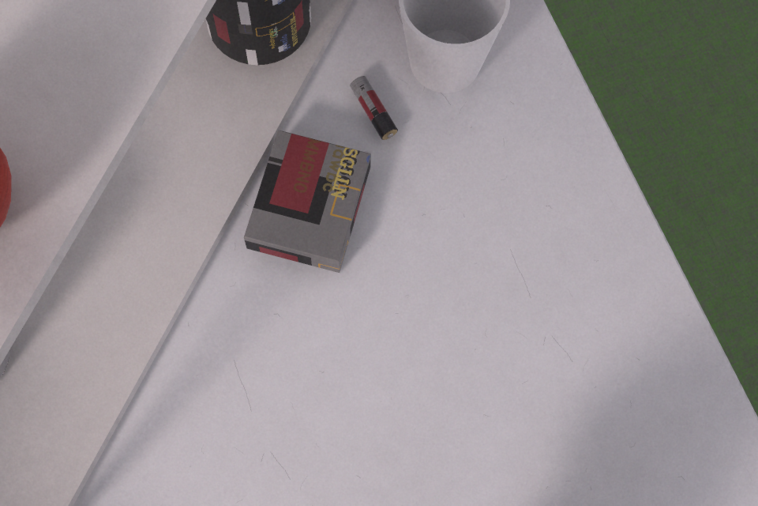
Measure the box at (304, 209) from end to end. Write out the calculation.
Physical span ≈ 9.0 cm
Endpoints: (290, 259), (324, 142)
Apparent span = √((324 − 290)² + (259 − 142)²) = 122 px
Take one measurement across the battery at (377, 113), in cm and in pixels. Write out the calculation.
Physical span ≈ 5.3 cm
Endpoints: (356, 78), (391, 136)
Apparent span = √((391 − 356)² + (136 − 78)²) = 68 px
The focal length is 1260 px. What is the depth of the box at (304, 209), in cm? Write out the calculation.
Distance from the camera = focal length × physical span ÷ apparent span = 1260 × 9.0 ÷ 122 = 93.0 cm
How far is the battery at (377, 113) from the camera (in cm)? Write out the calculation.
Distance from the camera = focal length × physical span ÷ apparent span = 1260 × 5.3 ÷ 68 = 98.2 cm
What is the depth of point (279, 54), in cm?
94.5
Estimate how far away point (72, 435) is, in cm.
87.1
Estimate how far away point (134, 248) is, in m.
0.91
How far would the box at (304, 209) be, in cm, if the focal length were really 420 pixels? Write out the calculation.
Distance from the camera = focal length × physical span ÷ apparent span = 420 × 9.0 ÷ 122 = 31.0 cm
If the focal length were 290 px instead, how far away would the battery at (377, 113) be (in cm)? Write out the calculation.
Distance from the camera = focal length × physical span ÷ apparent span = 290 × 5.3 ÷ 68 = 22.6 cm
